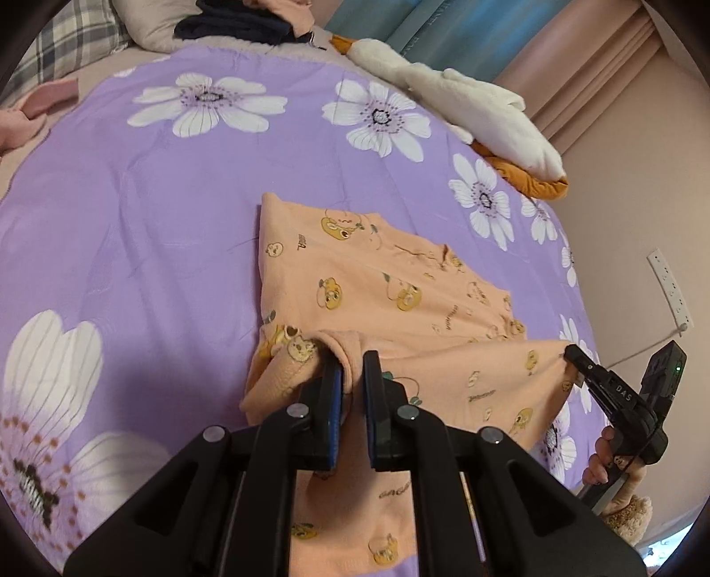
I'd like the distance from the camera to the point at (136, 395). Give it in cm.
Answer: 10.9 cm
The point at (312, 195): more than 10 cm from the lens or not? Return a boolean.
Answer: True
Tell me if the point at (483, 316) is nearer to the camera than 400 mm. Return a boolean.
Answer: True
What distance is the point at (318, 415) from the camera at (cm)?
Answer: 7.7 cm
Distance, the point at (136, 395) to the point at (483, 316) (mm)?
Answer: 347 mm
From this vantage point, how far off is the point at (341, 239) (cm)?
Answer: 26.3 cm
